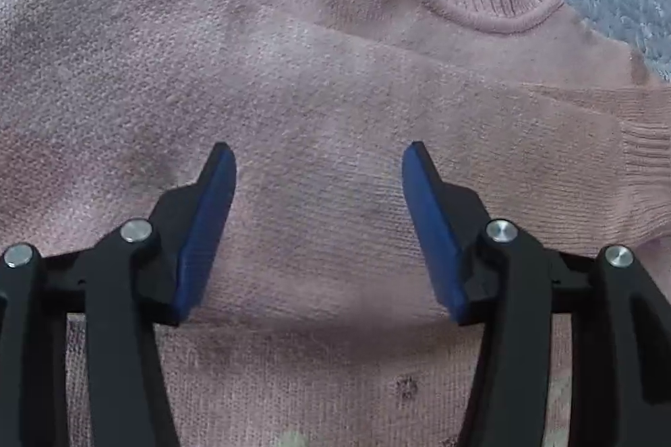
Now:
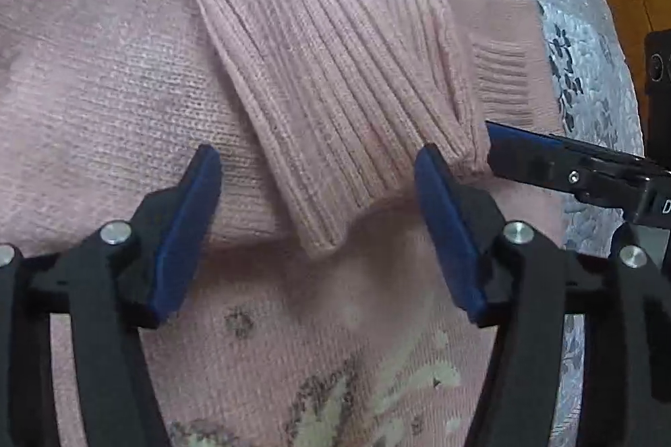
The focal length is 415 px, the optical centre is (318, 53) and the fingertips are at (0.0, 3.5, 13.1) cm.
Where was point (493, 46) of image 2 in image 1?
[641, 132]
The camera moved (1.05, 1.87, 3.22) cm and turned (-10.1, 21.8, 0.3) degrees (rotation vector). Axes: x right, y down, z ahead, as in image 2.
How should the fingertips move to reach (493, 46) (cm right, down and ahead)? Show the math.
In image 1: (641, 132)
Lens distortion: too large to triangulate
Depth by eye ≈ 28.7 cm
Right of the camera ≈ 12.9 cm
Down from the camera ≈ -0.5 cm
From the fingertips = (right, down, depth) - fingertips = (12.9, -0.5, 28.7) - (0.0, 3.5, 13.1) = (12.9, -4.0, 15.6) cm
Between the fingers? no
